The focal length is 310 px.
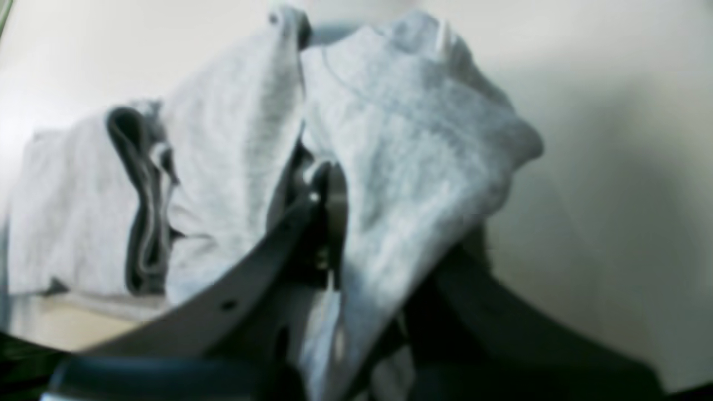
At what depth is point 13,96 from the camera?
35.8cm

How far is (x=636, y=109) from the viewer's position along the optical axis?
0.13m

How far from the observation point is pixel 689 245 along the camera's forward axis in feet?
0.41

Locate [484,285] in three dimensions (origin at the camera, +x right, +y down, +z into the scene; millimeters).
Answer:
(27, 18, 65)

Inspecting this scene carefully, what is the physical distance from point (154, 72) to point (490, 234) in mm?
288

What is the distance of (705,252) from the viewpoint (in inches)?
4.88

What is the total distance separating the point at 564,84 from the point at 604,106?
19 mm

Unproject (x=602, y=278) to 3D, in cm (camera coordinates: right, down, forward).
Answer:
(11.1, 3.5, 13.8)

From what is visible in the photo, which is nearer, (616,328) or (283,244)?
(283,244)

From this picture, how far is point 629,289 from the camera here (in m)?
0.13

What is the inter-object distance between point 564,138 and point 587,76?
3.0 centimetres

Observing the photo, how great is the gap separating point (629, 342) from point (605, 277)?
1.16 inches

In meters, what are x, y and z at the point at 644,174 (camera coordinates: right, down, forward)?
(0.125, -0.011, 0.132)

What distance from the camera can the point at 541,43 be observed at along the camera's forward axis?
14.7 cm

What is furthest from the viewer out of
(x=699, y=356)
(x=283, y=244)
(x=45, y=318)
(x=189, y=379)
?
(x=45, y=318)

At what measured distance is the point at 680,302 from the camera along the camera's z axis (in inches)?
4.99

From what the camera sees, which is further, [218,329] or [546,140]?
[546,140]

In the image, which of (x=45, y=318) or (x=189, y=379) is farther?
(x=45, y=318)

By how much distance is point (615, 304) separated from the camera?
13.6cm

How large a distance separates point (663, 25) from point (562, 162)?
6.9 centimetres

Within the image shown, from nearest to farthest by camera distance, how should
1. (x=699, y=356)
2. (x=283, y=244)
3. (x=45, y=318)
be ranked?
(x=283, y=244) → (x=699, y=356) → (x=45, y=318)

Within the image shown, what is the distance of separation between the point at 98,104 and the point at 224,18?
0.16 metres

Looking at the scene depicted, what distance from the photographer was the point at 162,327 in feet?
0.17
